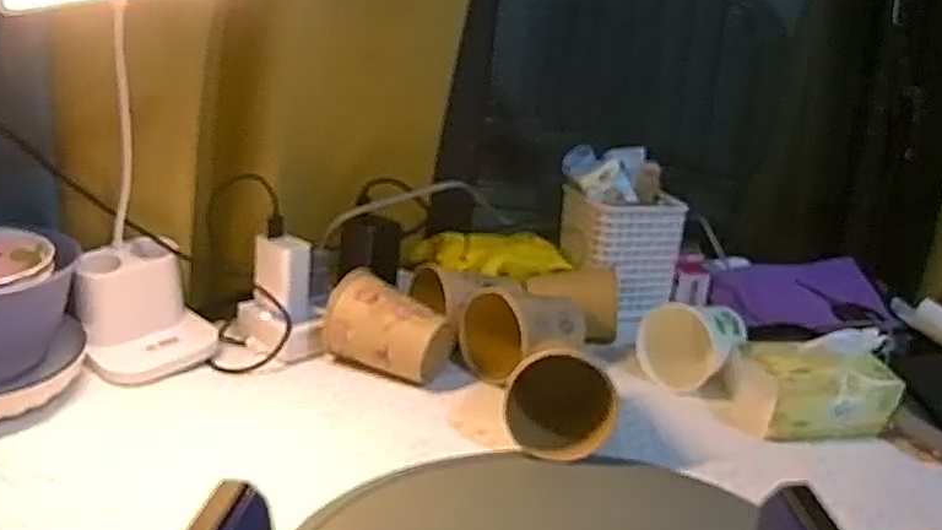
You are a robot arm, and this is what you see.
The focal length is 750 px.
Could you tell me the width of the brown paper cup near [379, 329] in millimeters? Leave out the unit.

59

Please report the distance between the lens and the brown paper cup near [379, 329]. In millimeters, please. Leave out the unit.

541

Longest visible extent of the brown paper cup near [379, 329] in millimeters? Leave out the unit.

100

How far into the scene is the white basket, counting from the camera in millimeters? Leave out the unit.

700

